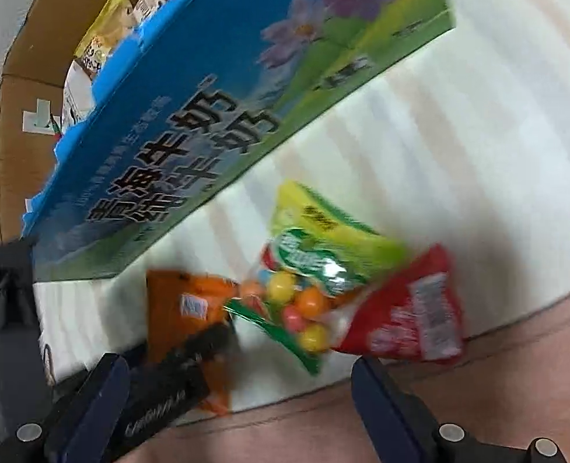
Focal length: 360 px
Can you estimate how far point <384, 174> is from point <330, 372> in cm? Digits only. 11.1
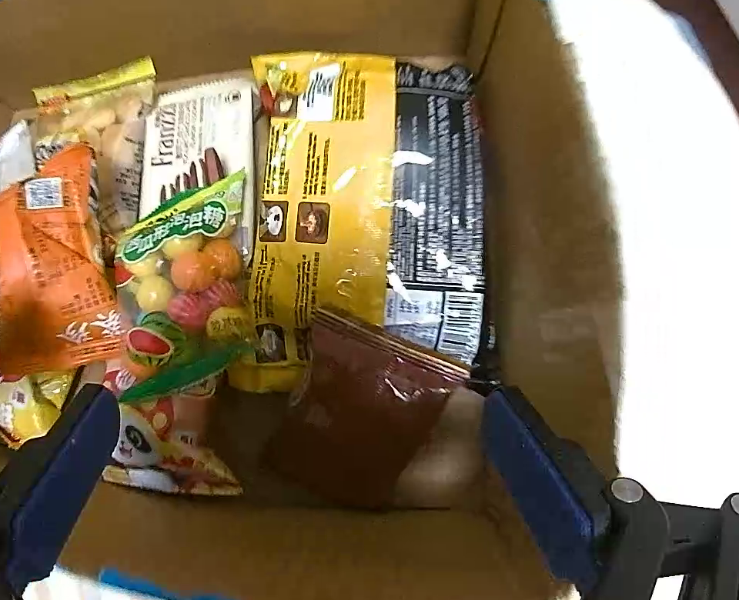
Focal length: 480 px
Can you estimate how far point <215, 313> is from point <100, 316> in cm? Digits only. 5.9
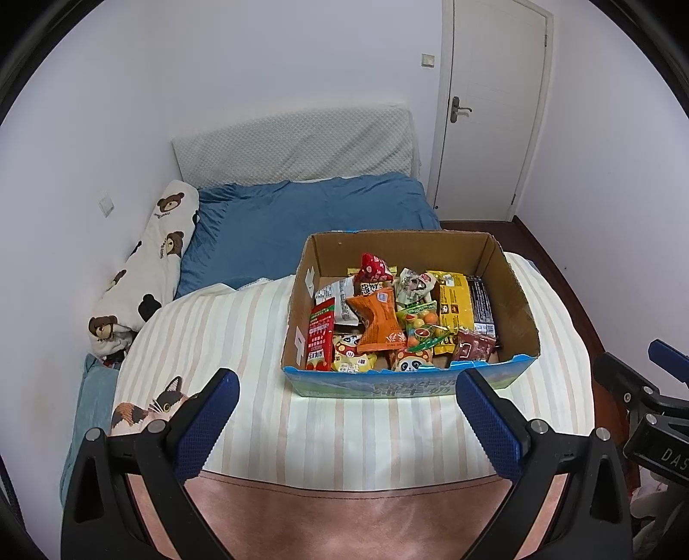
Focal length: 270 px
Can you estimate how far point <265, 302> is from point <322, 464> in cm? Digits only. 30.2
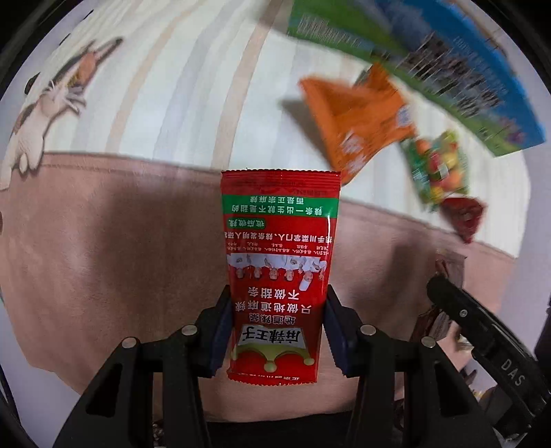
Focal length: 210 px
Can you estimate how far point <331, 115> is from point <142, 339> in cm? Digits only. 24.4
